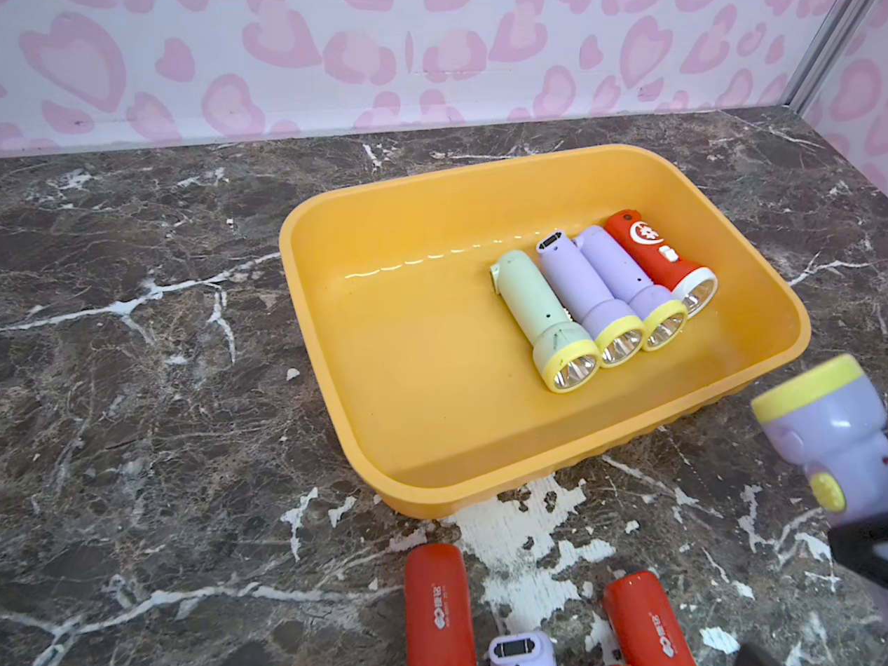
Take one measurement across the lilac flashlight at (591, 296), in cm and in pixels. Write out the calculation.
True span ≈ 12.1 cm
Edges: (551, 234), (630, 356)
Span in the image = √((630 - 551)² + (356 - 234)²) = 145 px
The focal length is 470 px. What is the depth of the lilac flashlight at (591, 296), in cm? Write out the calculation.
Depth = focal length × true span / span in the image = 470 × 12.1 / 145 = 39.2 cm
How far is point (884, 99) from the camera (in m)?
0.635
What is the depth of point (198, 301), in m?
0.374
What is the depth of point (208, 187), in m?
0.443
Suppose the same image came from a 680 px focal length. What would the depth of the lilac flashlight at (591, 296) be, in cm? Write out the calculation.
Depth = focal length × true span / span in the image = 680 × 12.1 / 145 = 56.7 cm
